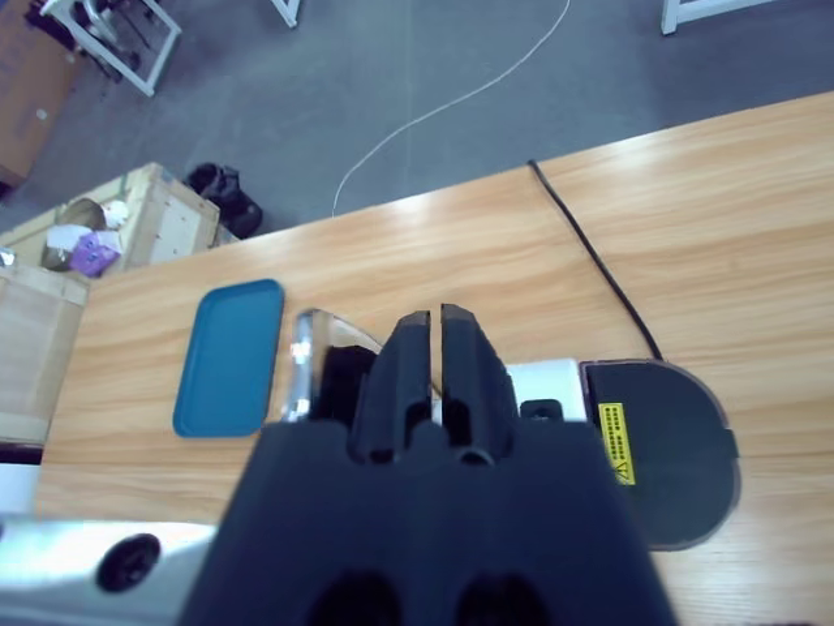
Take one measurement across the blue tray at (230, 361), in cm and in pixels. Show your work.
True size ≈ 23.7 cm
Opposite edges: (217, 436), (238, 284)
Size in the image = √((238 - 217)² + (436 - 284)²) = 153 px
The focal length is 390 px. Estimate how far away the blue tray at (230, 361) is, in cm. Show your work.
Depth = focal length × true size / size in the image = 390 × 23.7 / 153 = 60.4 cm
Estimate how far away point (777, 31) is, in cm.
125.0
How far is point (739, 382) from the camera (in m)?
0.35
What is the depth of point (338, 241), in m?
0.59
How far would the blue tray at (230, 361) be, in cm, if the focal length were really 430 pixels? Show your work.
Depth = focal length × true size / size in the image = 430 × 23.7 / 153 = 66.6 cm
